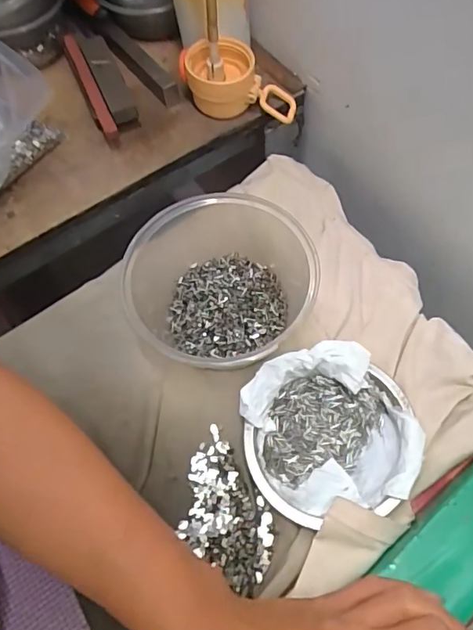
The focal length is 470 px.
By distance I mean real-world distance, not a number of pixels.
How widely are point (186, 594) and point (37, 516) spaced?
0.289 feet

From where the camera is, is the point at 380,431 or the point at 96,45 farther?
the point at 96,45

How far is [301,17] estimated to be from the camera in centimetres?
55.0

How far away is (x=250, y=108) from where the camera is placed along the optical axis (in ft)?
1.521

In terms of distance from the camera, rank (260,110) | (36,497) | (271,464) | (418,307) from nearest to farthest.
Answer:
(36,497)
(271,464)
(418,307)
(260,110)

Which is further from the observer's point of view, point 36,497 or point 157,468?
point 157,468

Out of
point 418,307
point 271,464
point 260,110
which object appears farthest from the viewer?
point 260,110

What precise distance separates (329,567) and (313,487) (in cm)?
5.1

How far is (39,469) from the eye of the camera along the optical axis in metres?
0.269

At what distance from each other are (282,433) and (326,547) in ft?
0.282

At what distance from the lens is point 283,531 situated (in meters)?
0.339

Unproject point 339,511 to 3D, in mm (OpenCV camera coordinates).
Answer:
(69, 129, 318)

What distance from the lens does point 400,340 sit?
392 millimetres

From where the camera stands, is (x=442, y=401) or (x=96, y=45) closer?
(x=442, y=401)

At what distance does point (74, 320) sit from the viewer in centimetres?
42.2

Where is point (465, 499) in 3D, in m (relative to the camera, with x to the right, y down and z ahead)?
(0.148, 0.119, 0.300)

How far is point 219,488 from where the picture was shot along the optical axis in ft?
1.160

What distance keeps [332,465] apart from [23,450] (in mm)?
204

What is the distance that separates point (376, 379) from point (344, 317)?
0.233 ft

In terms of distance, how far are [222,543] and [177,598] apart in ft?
0.310

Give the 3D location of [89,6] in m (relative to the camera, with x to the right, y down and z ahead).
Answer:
(-0.151, -0.320, 0.486)

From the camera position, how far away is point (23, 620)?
0.339m

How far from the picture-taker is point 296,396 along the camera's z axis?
0.382m
